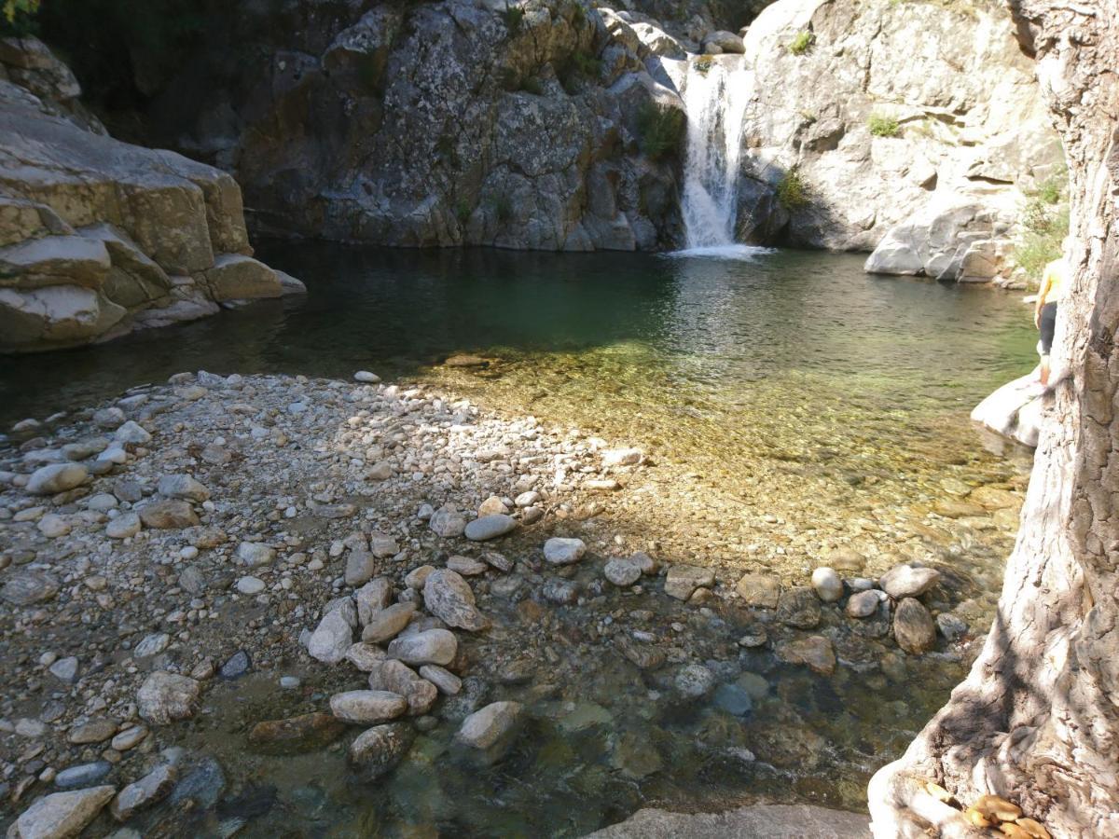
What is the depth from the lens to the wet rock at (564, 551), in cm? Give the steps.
Opposite edges: (542, 550), (585, 552)
Actual size parallel to the image plane ≈ 28.0 cm
Apparent size = √((585 − 542)² + (552 − 550)²) = 43 px
Focal length ≈ 660 px
Depth = focal length × actual size ÷ apparent size = 660 × 28.0 ÷ 43 = 429.8 cm
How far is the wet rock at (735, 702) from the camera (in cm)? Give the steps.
Opposite edges: (713, 700), (752, 700)
Actual size parallel to the image plane ≈ 19.0 cm
Apparent size = 752 − 713 = 39 px
Depth = focal length × actual size ÷ apparent size = 660 × 19.0 ÷ 39 = 321.5 cm
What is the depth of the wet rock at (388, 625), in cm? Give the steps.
Opposite edges: (366, 643), (413, 602)
Actual size parallel to the image plane ≈ 33.7 cm
Apparent size = √((413 − 366)² + (643 − 602)²) = 62 px
Depth = focal length × actual size ÷ apparent size = 660 × 33.7 ÷ 62 = 358.7 cm
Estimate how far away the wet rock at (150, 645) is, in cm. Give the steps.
Opposite edges: (133, 655), (170, 637)
Actual size parallel to the image plane ≈ 21.1 cm
Apparent size = √((170 − 133)² + (655 − 637)²) = 41 px
Depth = focal length × actual size ÷ apparent size = 660 × 21.1 ÷ 41 = 339.7 cm
